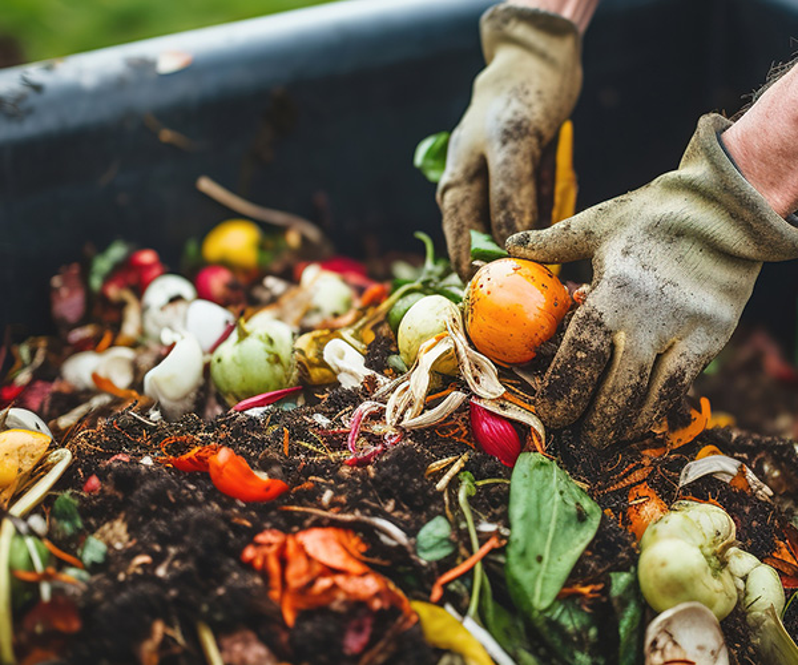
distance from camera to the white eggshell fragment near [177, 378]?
around 0.790 meters
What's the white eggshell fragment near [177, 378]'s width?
around 0.037 meters
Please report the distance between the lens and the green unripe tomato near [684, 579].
around 0.631 meters
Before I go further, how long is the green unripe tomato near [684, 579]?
around 0.060 meters
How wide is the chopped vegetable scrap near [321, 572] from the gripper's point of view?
around 0.061 meters
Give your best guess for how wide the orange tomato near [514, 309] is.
around 0.068 meters
